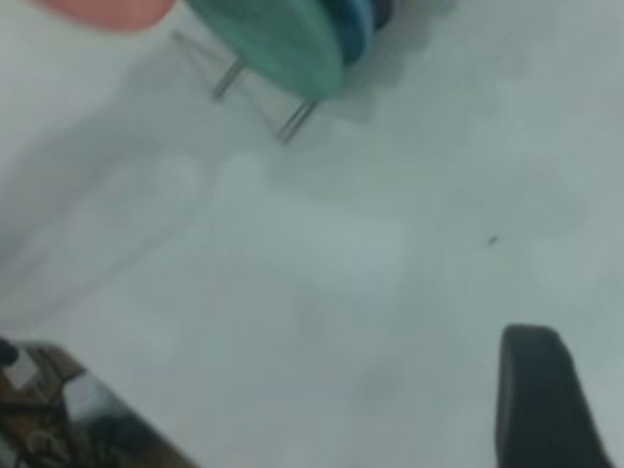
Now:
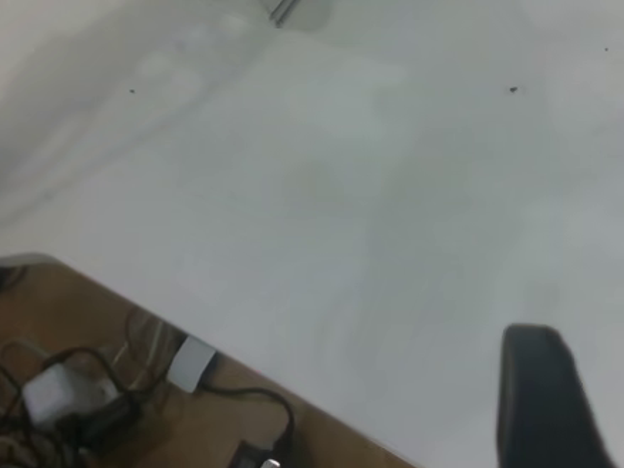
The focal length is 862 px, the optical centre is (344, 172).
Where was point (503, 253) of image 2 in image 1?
[461, 411]
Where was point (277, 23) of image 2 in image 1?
[284, 141]
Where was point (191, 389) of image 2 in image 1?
hidden
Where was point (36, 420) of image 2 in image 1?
[72, 418]
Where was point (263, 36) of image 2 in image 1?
[269, 151]
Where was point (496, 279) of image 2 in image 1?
[451, 437]
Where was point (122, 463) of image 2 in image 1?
[151, 463]
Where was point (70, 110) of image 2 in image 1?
[90, 202]
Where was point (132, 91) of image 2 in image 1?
[147, 191]
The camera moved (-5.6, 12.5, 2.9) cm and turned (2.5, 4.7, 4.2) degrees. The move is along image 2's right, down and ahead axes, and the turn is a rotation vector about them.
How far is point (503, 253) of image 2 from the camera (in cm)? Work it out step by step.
Same point in image 1: (461, 411)
Lens distortion: small
Without the rotation = (461, 411) rotated by (-2.5, -4.7, -4.2) degrees = (409, 443)
Disparity in y = 443 − 253 = 190 px
Pixels from centre = 443 − 172 = 271 px
Depth = (focal length × move down − pixels from centre × move ahead) / disparity = (862 × 12.5 − 271 × 2.9) / 190 = (10775 − 785.9) / 190 = 9989.1 / 190 = 52.6 cm
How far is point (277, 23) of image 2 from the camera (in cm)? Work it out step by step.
Same point in image 1: (284, 141)
Lens distortion: small
Without the rotation = (284, 141) rotated by (-2.5, -4.7, -4.2) degrees = (212, 186)
Disparity in y = 186 − 23 = 163 px
Pixels from centre = 186 − 172 = 14 px
Depth = (focal length × move down − pixels from centre × move ahead) / disparity = (862 × 12.5 − 14 × 2.9) / 163 = (10775 − 40.6) / 163 = 10734.4 / 163 = 65.9 cm
